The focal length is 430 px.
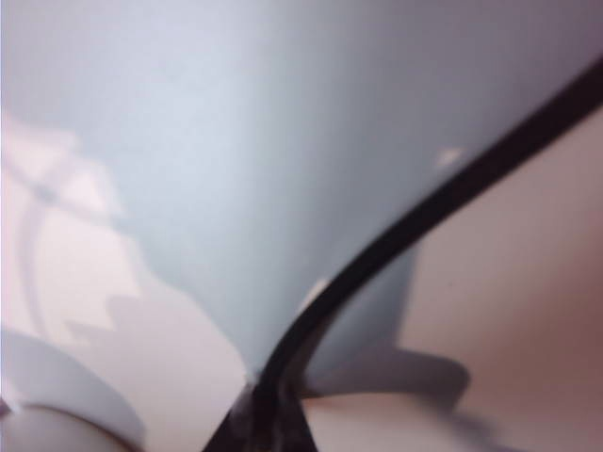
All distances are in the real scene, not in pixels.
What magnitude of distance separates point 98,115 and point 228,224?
0.025m

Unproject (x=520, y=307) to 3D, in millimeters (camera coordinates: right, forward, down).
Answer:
(33, 67, 13)

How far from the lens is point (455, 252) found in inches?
2.49

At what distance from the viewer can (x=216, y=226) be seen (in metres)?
0.073

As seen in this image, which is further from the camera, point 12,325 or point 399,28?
point 12,325

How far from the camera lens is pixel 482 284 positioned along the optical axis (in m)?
0.066

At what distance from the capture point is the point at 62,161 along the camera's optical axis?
7.2cm

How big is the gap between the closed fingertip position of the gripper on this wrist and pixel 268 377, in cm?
0.5

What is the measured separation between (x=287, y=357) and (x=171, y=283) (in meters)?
0.029

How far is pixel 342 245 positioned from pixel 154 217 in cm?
3.4

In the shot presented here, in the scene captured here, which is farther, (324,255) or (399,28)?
(324,255)

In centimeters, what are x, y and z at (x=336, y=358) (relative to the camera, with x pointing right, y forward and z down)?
(0.6, 9.1, 2.8)

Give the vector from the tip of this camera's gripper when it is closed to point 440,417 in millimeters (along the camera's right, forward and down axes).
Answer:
(39, 0, 6)

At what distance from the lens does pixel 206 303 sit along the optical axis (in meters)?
0.090

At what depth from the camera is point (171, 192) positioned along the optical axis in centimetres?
7.0

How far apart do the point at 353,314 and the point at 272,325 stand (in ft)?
0.062

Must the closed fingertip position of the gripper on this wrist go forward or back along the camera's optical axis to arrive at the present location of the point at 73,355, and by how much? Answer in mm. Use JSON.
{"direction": "forward", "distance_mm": 31}

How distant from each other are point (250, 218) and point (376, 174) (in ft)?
0.075

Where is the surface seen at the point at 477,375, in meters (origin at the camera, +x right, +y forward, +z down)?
(0.032, 0.082, 0.029)

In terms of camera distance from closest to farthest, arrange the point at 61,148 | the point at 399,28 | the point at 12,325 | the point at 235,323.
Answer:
the point at 399,28 → the point at 61,148 → the point at 235,323 → the point at 12,325

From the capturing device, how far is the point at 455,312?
0.236 feet

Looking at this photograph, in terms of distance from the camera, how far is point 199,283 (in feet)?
0.281

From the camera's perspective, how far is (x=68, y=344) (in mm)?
122

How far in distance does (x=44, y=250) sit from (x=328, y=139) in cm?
7.2

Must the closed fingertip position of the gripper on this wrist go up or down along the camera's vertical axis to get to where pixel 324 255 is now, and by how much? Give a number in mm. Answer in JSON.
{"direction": "up", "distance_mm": 32}

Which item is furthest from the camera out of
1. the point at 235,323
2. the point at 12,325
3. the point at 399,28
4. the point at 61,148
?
the point at 12,325
